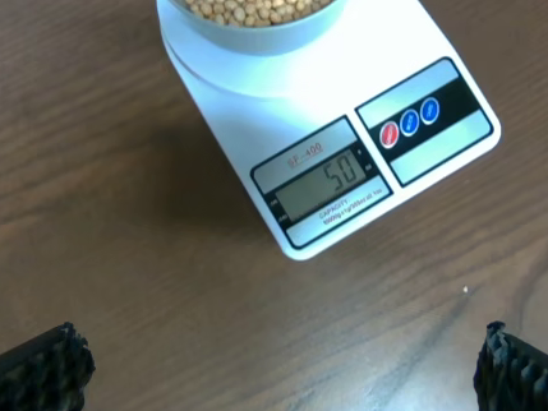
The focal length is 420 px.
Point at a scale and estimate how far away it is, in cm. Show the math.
Location: (349, 119)
Opposite edges: (216, 137), (426, 12)
Apparent span = √((426 − 216)² + (137 − 12)²) = 244 px
True span ≈ 15.0 cm
Depth = focal length × true span ÷ apparent span = 420 × 15.0 ÷ 244 = 25.8 cm
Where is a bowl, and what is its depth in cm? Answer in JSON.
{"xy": [277, 38], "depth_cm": 20.7}
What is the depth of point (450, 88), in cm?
24.8
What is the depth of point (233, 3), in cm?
22.4
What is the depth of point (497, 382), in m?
0.09
